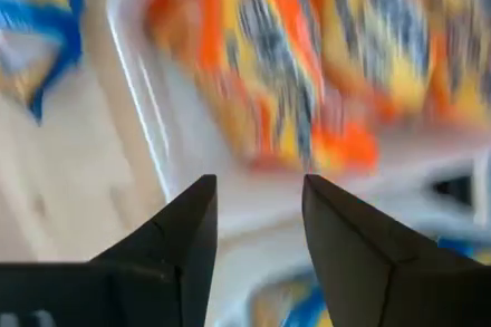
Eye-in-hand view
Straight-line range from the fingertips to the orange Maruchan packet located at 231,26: 8.5 cm.
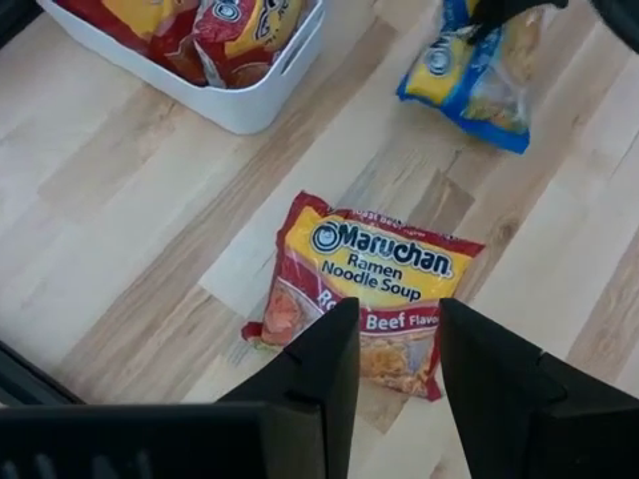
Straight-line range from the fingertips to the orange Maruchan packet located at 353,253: 17.3 cm.
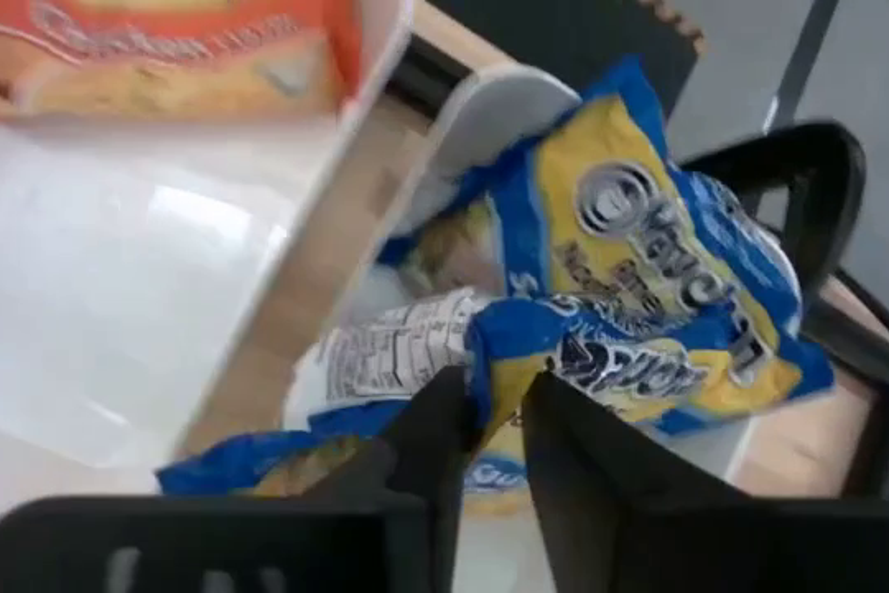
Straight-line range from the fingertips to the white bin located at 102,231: 16.5 cm.
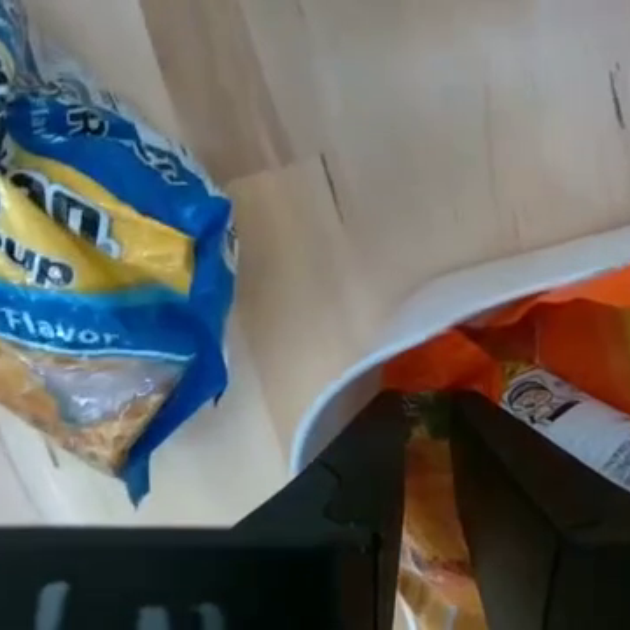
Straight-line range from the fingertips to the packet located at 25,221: 8.9 cm.
